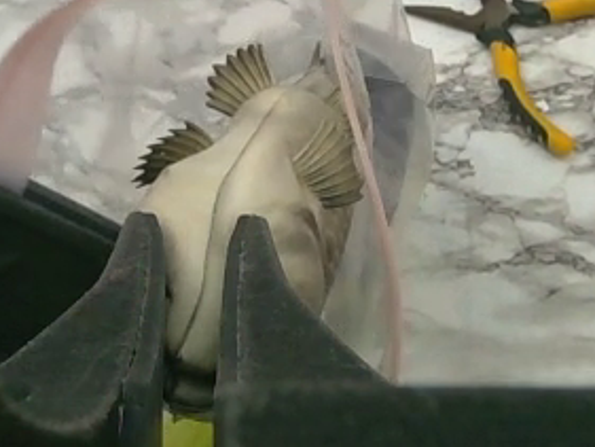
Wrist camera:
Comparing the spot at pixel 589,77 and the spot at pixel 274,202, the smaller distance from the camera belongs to the spot at pixel 274,202.
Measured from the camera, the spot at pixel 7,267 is 167 millimetres away.
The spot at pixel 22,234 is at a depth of 166 millimetres.
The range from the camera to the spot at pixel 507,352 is 419 millimetres.
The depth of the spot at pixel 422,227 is 462 millimetres.
